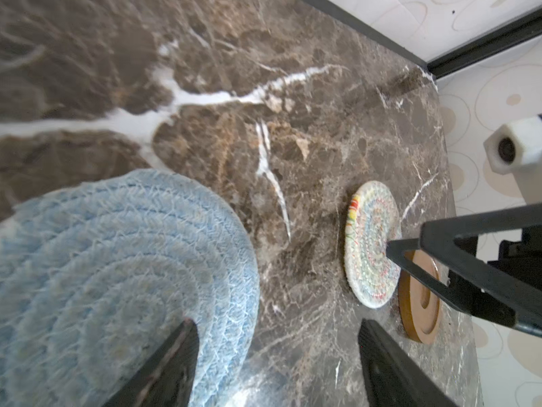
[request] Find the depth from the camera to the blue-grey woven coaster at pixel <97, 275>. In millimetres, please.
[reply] That's 81 mm.
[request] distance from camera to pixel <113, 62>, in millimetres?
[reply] Pixel <113, 62> sits about 96 mm away.
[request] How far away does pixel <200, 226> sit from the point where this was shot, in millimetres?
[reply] Around 105 mm.
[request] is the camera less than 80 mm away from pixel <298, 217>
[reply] Nope
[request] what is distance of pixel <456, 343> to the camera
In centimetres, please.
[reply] That's 35.4 cm.
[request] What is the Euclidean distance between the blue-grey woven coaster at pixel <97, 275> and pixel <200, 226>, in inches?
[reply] Roughly 1.5 in in a straight line.
